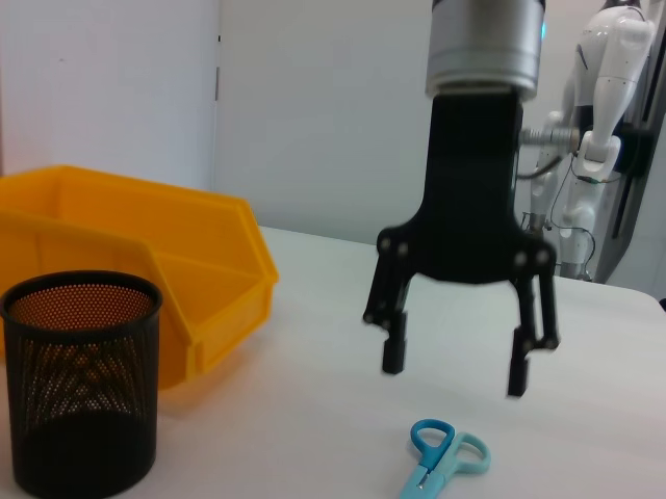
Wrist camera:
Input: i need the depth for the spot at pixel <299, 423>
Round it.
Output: The depth is 43 cm.
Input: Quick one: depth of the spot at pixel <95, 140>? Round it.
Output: About 62 cm.
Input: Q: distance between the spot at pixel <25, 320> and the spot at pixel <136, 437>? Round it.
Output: Just about 9 cm.
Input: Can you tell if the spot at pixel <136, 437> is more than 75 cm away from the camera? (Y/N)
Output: N.
